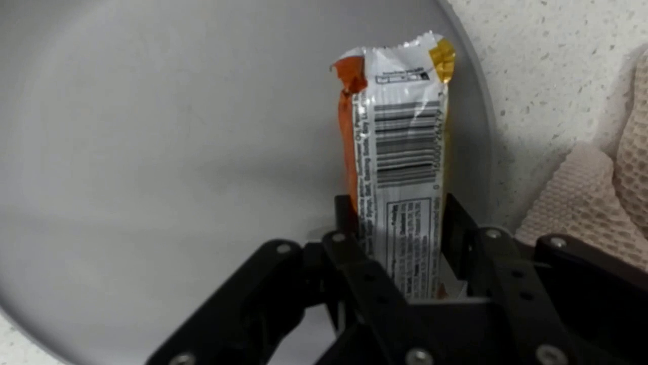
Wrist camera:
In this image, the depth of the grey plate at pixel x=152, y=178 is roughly 19.0 centimeters.
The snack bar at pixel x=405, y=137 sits 14.4 centimeters from the camera.
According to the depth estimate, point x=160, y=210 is 19.5 centimeters from the camera.
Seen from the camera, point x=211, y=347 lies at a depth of 8.2 centimeters.
